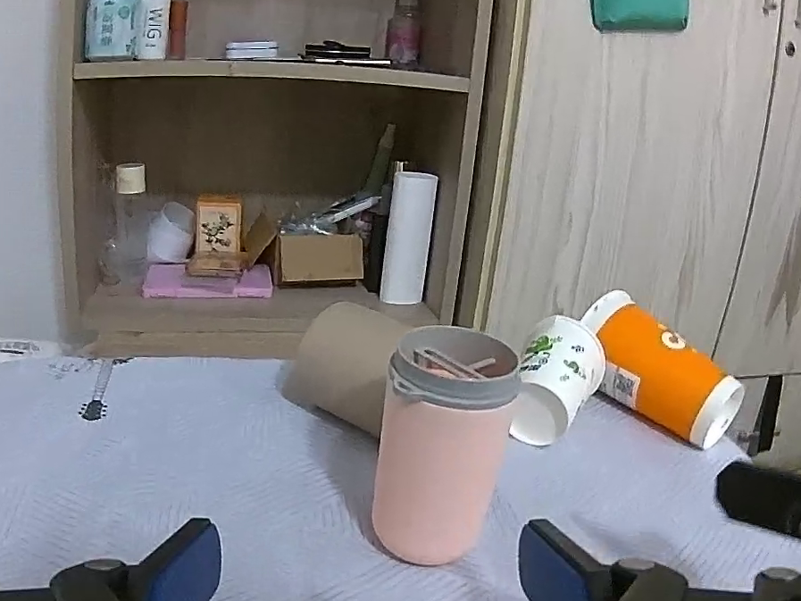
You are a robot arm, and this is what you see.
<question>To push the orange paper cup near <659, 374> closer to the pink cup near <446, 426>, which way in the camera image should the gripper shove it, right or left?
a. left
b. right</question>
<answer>a</answer>
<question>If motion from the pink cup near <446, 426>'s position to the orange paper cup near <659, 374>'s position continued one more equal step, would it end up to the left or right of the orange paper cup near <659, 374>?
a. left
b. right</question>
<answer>b</answer>
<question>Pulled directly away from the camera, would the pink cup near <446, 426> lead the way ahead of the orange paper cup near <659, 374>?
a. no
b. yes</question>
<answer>a</answer>
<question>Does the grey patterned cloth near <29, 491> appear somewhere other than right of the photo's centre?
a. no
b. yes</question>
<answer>b</answer>
